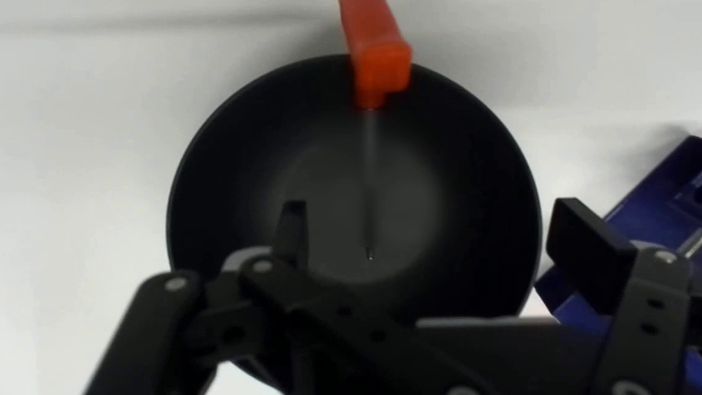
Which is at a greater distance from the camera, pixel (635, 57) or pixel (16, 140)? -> Pixel (16, 140).
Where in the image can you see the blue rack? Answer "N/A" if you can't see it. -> (661, 185)
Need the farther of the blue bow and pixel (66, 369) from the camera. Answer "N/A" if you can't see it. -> N/A
